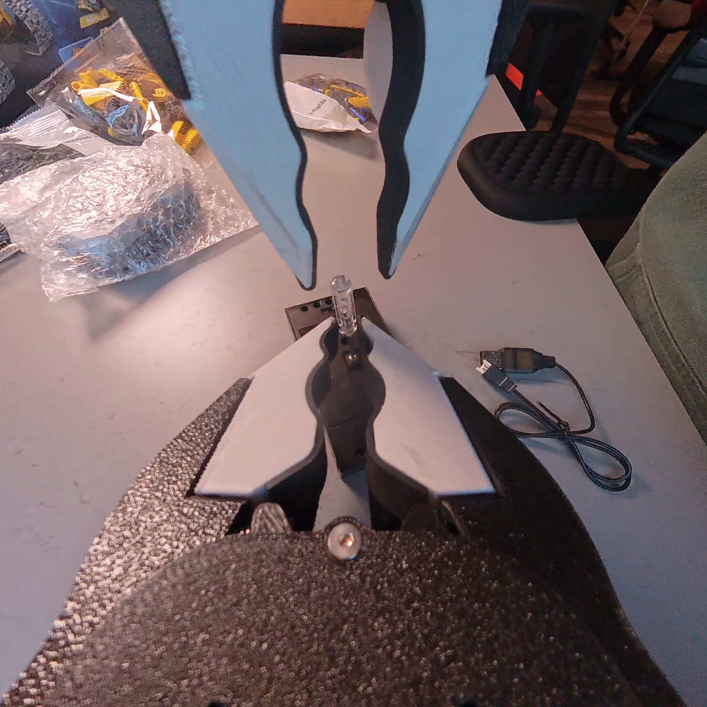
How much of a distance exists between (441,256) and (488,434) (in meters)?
0.205

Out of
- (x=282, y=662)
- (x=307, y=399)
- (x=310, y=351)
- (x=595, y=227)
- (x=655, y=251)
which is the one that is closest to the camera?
(x=282, y=662)

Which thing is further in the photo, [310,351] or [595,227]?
[595,227]

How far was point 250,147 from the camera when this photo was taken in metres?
0.072

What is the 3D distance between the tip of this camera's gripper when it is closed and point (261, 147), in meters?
0.091

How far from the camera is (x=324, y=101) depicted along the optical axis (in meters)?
0.322

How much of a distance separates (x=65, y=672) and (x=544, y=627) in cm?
6.7

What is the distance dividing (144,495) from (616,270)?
0.342 metres

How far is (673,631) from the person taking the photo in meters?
0.135

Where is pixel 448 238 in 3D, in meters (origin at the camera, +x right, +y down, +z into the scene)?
(0.084, -0.101, 0.261)

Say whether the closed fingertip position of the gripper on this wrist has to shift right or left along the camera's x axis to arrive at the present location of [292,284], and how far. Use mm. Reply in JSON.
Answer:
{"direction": "left", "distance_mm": 47}

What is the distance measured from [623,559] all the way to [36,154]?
0.502 m

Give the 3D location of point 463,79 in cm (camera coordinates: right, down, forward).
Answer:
(2.7, -6.7, 7.3)

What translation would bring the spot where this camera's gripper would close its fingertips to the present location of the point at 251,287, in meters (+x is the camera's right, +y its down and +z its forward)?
(-0.077, -0.036, 0.072)

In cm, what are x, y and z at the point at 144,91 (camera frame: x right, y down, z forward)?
(-21.0, -26.3, 29.7)

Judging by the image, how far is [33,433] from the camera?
0.543 feet

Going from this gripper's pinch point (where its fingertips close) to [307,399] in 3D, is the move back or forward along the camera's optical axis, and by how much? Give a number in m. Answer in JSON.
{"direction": "back", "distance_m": 0.065}

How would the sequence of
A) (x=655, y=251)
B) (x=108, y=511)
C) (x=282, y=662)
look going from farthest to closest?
(x=655, y=251), (x=108, y=511), (x=282, y=662)

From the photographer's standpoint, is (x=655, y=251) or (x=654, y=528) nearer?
(x=654, y=528)

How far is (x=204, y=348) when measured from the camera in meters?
0.197

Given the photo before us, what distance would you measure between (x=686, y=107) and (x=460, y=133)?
157.0 centimetres

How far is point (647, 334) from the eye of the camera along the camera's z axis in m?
0.216

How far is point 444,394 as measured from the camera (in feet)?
0.298

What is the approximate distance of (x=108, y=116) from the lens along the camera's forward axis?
0.289m

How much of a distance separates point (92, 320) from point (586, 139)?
0.505 meters

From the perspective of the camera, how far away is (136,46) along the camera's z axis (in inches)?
12.79
